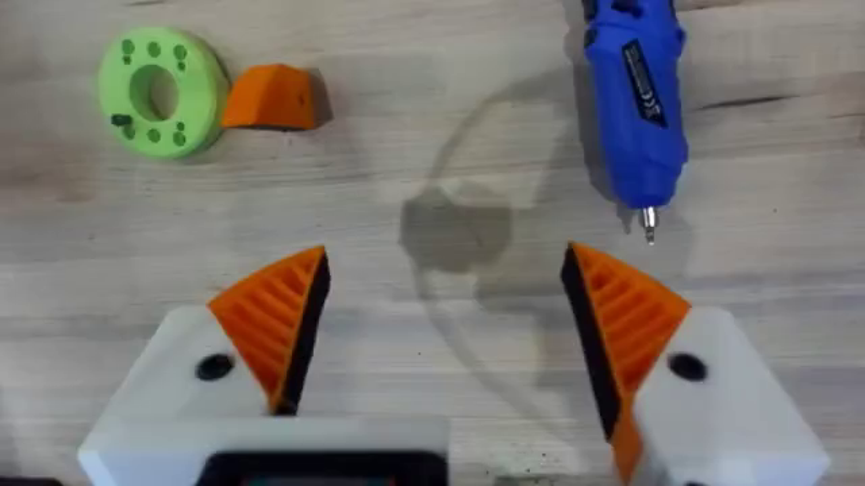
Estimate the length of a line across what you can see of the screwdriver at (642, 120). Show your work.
Real size ≈ 4.5 cm
Opposite edges: (599, 122), (681, 119)
Apparent size = √((681 − 599)² + (122 − 119)²) = 82 px
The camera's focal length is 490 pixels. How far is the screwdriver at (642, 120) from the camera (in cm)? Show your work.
Depth = focal length × real size / apparent size = 490 × 4.5 / 82 = 26.9 cm
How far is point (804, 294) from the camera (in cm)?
32.4
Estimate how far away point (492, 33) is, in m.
0.321
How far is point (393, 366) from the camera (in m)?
0.374
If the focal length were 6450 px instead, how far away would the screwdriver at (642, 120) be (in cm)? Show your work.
Depth = focal length × real size / apparent size = 6450 × 4.5 / 82 = 354.0 cm
